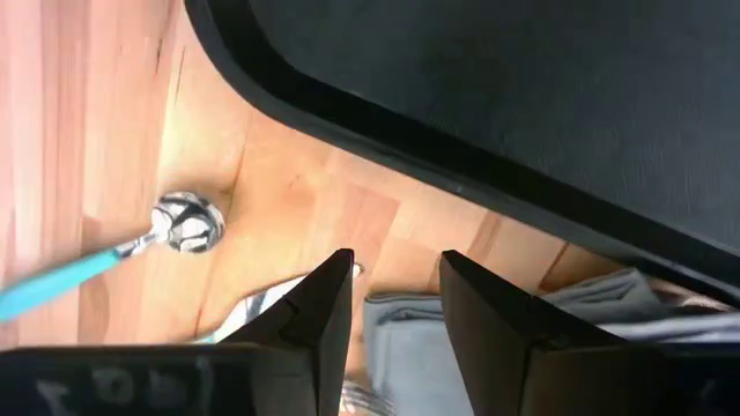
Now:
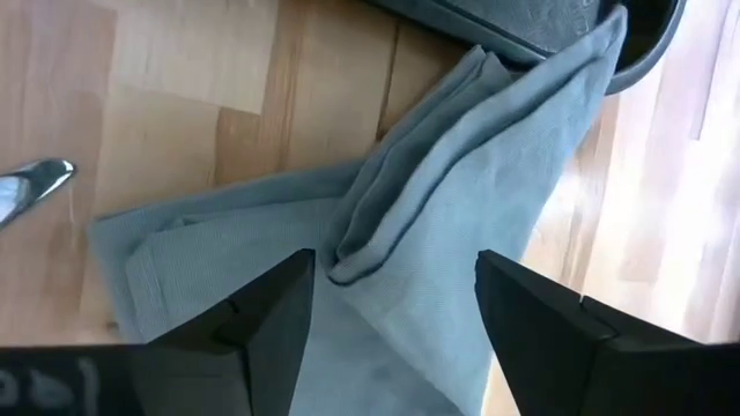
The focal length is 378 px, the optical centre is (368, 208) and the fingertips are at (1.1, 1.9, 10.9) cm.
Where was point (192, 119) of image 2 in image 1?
[423, 256]
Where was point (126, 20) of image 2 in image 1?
[402, 208]
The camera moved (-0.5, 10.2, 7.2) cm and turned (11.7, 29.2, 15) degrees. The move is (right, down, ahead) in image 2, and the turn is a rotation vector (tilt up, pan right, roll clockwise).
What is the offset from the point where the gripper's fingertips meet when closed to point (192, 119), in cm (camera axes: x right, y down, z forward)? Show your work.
Match in image 1: (423, 256)
Lens distortion: small
With the camera's turn undone = (423, 256) rotated by (-11.7, -29.2, -15) degrees = (246, 352)
Shift in y = 352 − 119 = 233 px
Pixels from centre = 352 − 208 = 144 px
Depth = (focal length × move down − pixels from centre × move ahead) ÷ shift = (378 × 10.2 − 144 × 7.2) ÷ 233 = (3855.6 − 1036.8) ÷ 233 = 2818.8 ÷ 233 = 12.1 cm
Right of the camera = (x − centre x) × depth ÷ focal length = (192 − 368) × 12.1 ÷ 378 = -5.6 cm
Down from the camera = (y − centre y) × depth ÷ focal length = (119 − 208) × 12.1 ÷ 378 = -2.8 cm
From the fingertips = (right, down, depth) − fingertips = (-5.6, -2.8, 12.1) − (1.1, 1.9, 10.9) = (-6.7, -4.7, 1.2) cm
If I closed now, would that point be between the fingertips? no
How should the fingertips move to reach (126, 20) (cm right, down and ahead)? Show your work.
Match in image 1: (402, 208)
Lens distortion: small
With the camera's turn undone = (402, 208) rotated by (-11.7, -29.2, -15) degrees = (209, 308)
Shift in y = 308 − 20 = 288 px
Pixels from centre = 308 − 208 = 100 px
Depth = (focal length × move down − pixels from centre × move ahead) ÷ shift = (378 × 10.2 − 100 × 7.2) ÷ 288 = (3855.6 − 720) ÷ 288 = 3135.6 ÷ 288 = 10.9 cm
Right of the camera = (x − centre x) × depth ÷ focal length = (126 − 368) × 10.9 ÷ 378 = -7.0 cm
Down from the camera = (y − centre y) × depth ÷ focal length = (20 − 208) × 10.9 ÷ 378 = -5.4 cm
From the fingertips = (right, down, depth) − fingertips = (-7.0, -5.4, 10.9) − (1.1, 1.9, 10.9) = (-8.1, -7.3, 0.0) cm
If I closed now, would that point be between the fingertips? no
